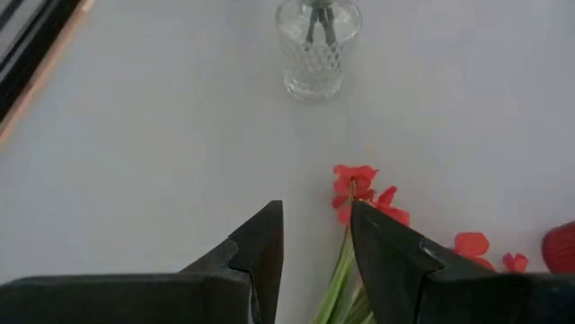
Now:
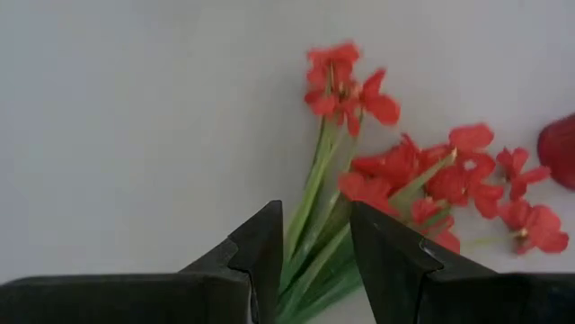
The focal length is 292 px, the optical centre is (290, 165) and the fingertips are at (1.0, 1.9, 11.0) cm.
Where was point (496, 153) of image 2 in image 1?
[499, 257]
